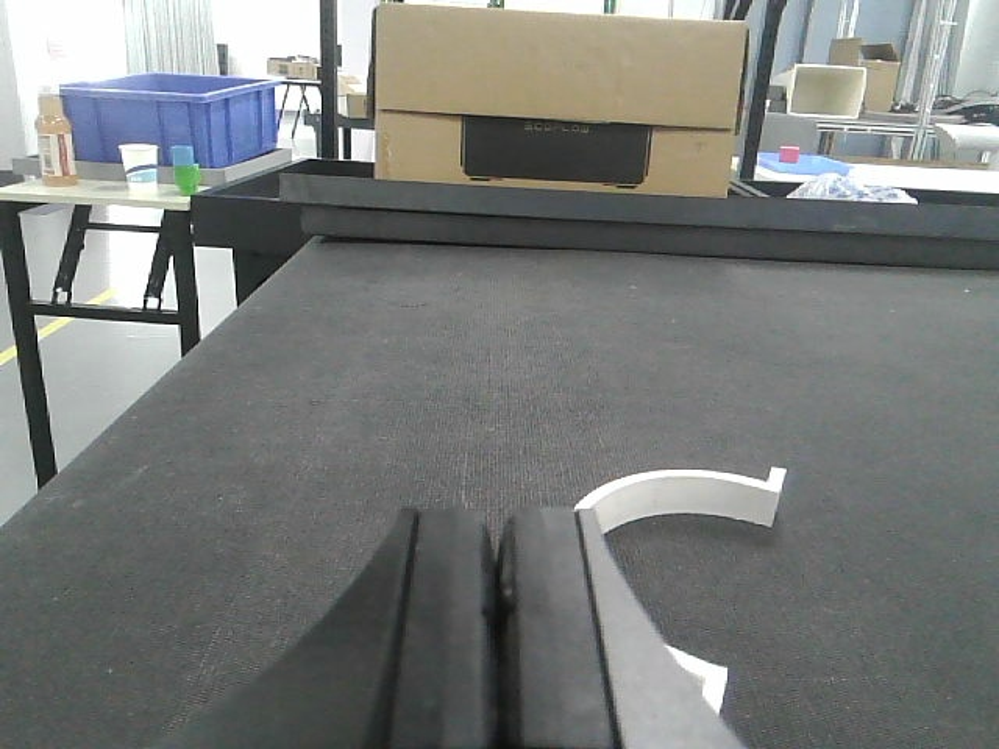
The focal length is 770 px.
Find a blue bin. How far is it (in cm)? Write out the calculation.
Position in the image: (163, 119)
Endpoints: (66, 116), (277, 124)
Size in pixels = sqrt((277 - 66)^2 + (124 - 116)^2) = 211 px
Actual size: about 42.8 cm
Depth = focal length * actual size / size in pixels = 770 * 42.8 / 211 = 156.2 cm
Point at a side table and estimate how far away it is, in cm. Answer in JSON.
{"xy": [77, 192], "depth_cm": 141.7}
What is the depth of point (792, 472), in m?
0.470
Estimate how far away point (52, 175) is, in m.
1.437
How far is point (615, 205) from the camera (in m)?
0.973
